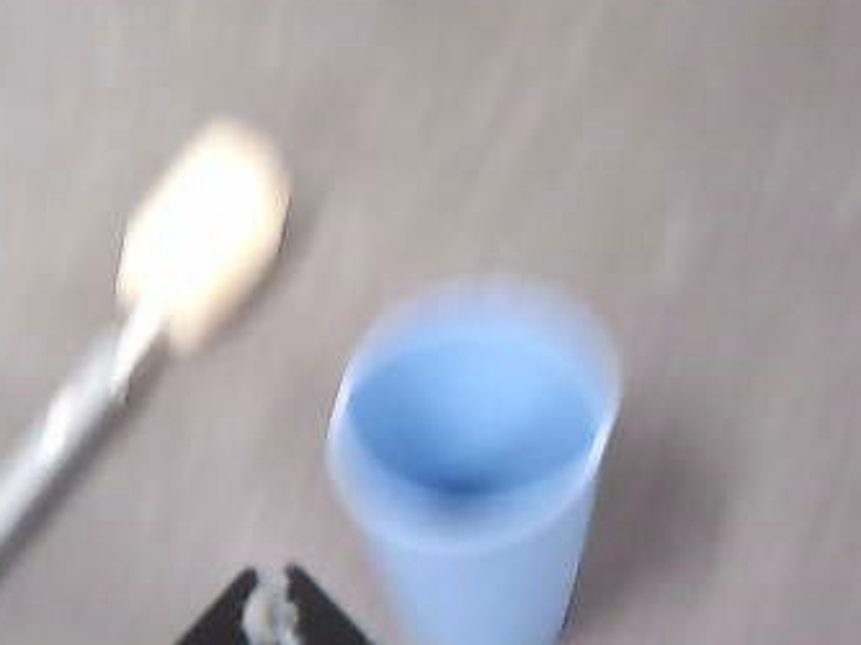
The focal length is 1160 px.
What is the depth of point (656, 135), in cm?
56.5
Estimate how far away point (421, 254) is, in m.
0.543
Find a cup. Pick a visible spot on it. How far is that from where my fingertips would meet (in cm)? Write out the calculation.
Where the fingertips would meet: at (272, 597), depth ≈ 13.4 cm
Cup: at (478, 396), depth ≈ 37.6 cm
Ahead = object depth - fingertip depth = 37.6 - 13.4 = 24.2 cm
Right of the fingertips ≈ 6.6 cm
Down from the fingertips ≈ -1.8 cm
Straight-line distance = sqrt(ahead^2 + right^2 + down^2) = sqrt(24.2^2 + 6.6^2 + (-1.8)^2) = 25.1 cm
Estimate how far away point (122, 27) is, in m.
0.721
